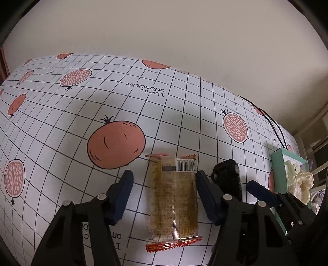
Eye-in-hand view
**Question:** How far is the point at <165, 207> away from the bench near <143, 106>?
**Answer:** The point at <165, 207> and the bench near <143, 106> sit about 5.3 inches from each other.

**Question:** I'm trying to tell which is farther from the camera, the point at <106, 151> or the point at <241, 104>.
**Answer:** When the point at <106, 151> and the point at <241, 104> are compared by camera distance, the farther is the point at <241, 104>.

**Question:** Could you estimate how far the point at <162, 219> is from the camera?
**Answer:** Measured from the camera, the point at <162, 219> is 3.7 inches away.

